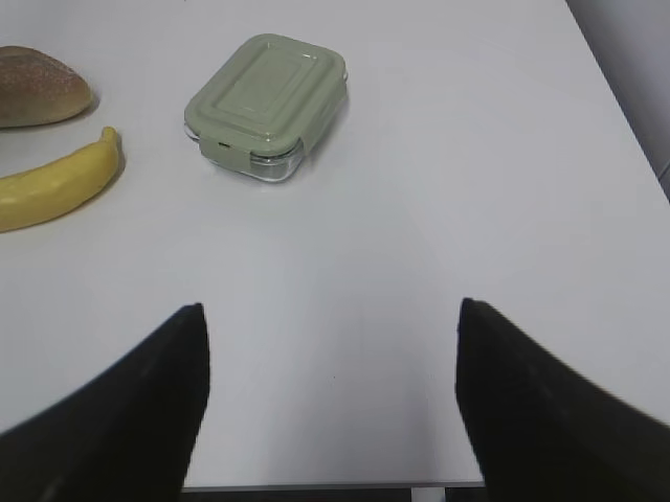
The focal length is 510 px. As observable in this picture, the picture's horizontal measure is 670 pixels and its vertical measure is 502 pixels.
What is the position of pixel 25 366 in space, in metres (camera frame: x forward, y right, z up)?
(0.346, -0.208, -0.090)

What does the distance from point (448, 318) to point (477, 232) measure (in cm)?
8.2

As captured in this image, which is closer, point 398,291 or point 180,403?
point 180,403

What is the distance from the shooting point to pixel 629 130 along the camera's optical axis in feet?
1.57

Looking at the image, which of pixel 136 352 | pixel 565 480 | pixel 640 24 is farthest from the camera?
pixel 640 24

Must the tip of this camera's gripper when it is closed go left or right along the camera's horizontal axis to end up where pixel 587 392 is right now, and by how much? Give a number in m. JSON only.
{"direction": "right", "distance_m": 0.041}

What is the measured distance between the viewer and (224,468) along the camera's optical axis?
30.9 cm

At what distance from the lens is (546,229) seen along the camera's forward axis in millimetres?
410

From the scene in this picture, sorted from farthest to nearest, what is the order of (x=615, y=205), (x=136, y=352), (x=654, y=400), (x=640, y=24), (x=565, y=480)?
(x=640, y=24), (x=615, y=205), (x=654, y=400), (x=136, y=352), (x=565, y=480)

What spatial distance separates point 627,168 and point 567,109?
0.274 ft

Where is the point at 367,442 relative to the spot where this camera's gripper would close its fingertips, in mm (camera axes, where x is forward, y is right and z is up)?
(195, 20, -104)

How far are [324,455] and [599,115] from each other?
0.39 meters

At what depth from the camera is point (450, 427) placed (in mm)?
322

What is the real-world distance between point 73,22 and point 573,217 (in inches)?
22.08

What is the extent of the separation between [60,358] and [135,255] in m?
0.09

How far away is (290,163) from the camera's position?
41.2cm

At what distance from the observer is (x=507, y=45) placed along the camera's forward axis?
1.813 feet

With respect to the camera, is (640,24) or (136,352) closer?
(136,352)

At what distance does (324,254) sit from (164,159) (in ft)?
0.58

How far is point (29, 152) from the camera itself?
1.521 feet

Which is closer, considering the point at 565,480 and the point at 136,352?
the point at 565,480

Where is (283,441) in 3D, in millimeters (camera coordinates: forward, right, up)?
(317, -33, -129)

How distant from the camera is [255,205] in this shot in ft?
1.40

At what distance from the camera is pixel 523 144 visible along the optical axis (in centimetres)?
46.5

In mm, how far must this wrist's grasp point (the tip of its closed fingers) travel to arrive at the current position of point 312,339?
241

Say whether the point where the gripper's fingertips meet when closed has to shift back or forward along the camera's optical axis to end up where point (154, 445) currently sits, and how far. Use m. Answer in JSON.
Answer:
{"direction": "back", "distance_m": 0.033}

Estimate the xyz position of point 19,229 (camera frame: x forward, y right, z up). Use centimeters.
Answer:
(41.3, -25.4, 0.2)
